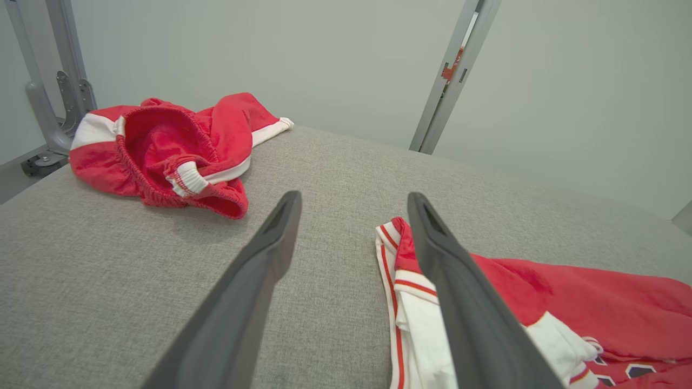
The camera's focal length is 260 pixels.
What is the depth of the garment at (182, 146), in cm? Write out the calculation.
True size ≈ 16.3 cm
Opposite edges: (76, 129), (249, 157)
Apparent size = √((249 - 76)² + (157 - 129)²) = 175 px
Distance from the camera = focal length · true size / apparent size = 260 · 16.3 / 175 = 24.2 cm
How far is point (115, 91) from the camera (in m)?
0.756
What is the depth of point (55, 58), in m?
0.700
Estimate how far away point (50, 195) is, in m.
0.233
